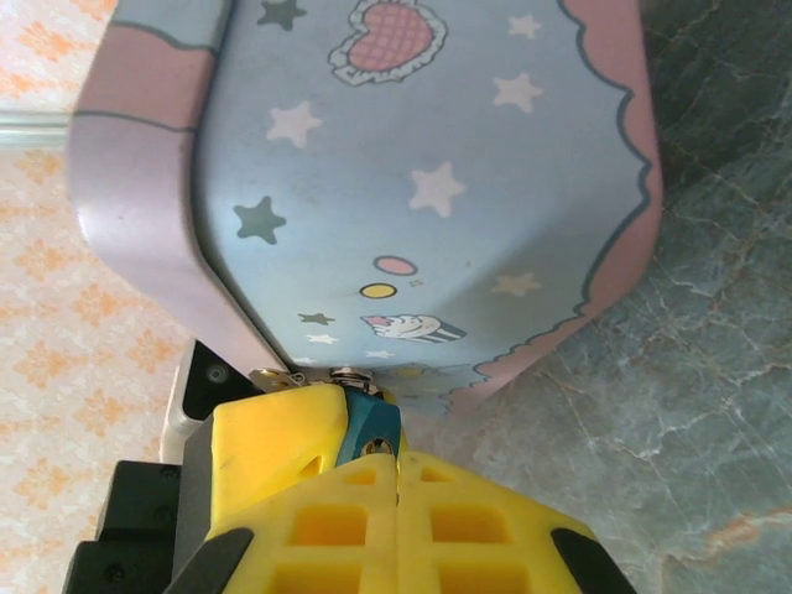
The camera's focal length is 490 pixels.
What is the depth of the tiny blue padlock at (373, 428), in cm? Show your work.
Real span ≈ 1.2 cm
Opposite edges: (348, 426), (399, 431)
Apparent span = √((399 - 348)² + (431 - 426)²) = 51 px
Distance = focal length × real span / apparent span = 490 × 1.2 / 51 = 11.5 cm
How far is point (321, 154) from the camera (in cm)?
6.2
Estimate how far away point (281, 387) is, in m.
0.129
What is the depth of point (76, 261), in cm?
65.1
